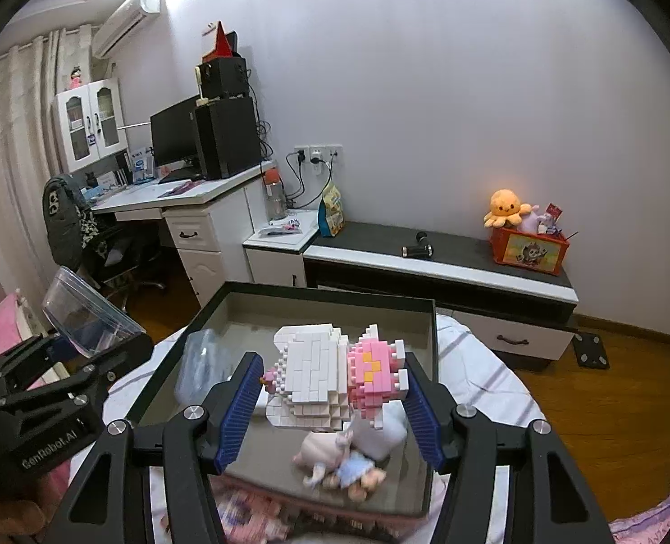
how far pixel (485,238) from pixel (529,147)
Use inches. Leave out the unit.

19.5

Which one is less deep in the scene, pixel (485,238) or pixel (512,389)?

pixel (512,389)

Pixel (129,159) further away than pixel (529,147)?

Yep

Can you tell how far pixel (134,187) is from the camera in inches? Leave out the unit.

62.0

From pixel (263,116), how far is pixel (344,108) in inches? Leave out the unit.

16.7

What depth does the camera see pixel (263,116) at in inches? Leave out the unit.

48.4

distance pixel (129,159) and pixel (512,389)
Use inches. Leave out the unit.

102.3

From the camera, how far is pixel (344,108) in inches? Leave out the unit.

43.3

